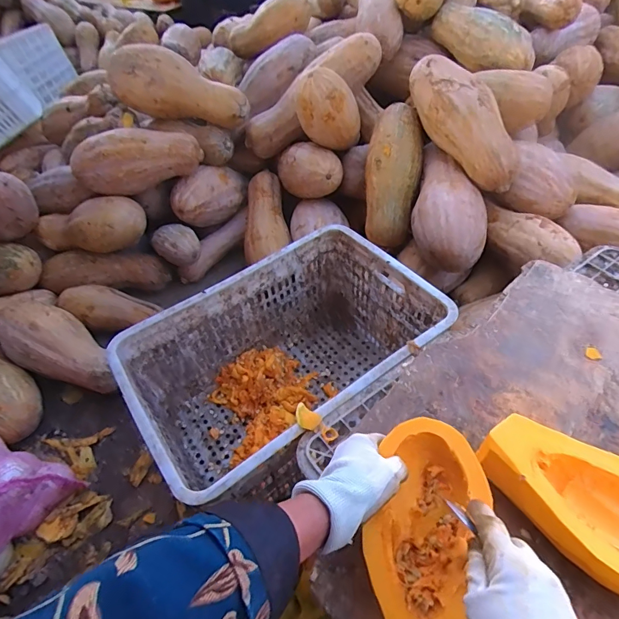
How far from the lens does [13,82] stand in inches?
46.83

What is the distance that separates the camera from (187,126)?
1073 mm

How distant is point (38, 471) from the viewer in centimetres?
75.5

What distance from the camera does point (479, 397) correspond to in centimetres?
55.5

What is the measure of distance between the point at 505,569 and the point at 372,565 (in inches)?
5.52

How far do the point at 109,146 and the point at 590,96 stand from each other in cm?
126.4

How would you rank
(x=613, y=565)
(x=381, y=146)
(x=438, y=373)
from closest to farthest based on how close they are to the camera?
(x=613, y=565)
(x=438, y=373)
(x=381, y=146)

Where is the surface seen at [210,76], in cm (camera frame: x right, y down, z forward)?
(-25.4, -59.8, 104.7)

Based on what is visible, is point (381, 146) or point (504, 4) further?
point (504, 4)

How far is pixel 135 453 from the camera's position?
0.83 m

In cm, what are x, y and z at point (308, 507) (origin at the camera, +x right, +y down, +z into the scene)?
(-0.1, 17.0, 35.1)

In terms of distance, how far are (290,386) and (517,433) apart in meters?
0.52

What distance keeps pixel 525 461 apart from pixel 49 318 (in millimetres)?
956

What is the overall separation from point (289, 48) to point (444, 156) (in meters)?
0.50

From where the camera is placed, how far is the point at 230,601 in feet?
0.93

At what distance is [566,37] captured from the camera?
1153mm

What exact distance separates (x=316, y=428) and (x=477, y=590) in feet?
0.94

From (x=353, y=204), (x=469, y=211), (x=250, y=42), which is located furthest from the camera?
(x=250, y=42)

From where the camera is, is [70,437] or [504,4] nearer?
[70,437]

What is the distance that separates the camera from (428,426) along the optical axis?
0.43 meters

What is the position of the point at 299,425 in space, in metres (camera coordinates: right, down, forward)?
(-0.014, 0.162, 0.568)

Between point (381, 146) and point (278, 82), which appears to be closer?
point (381, 146)

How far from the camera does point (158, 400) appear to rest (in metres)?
0.82
